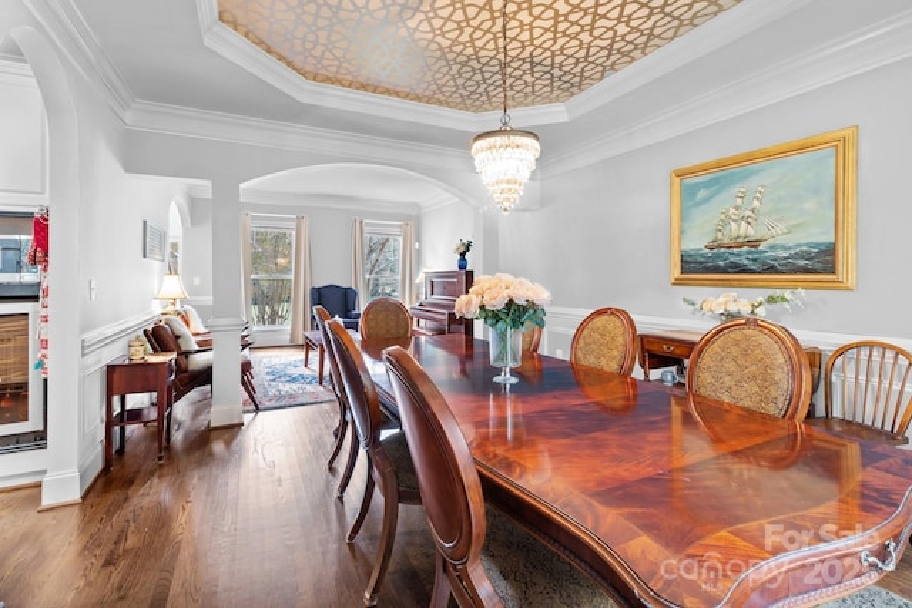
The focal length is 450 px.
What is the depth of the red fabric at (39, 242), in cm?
246.7
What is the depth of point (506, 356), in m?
1.966
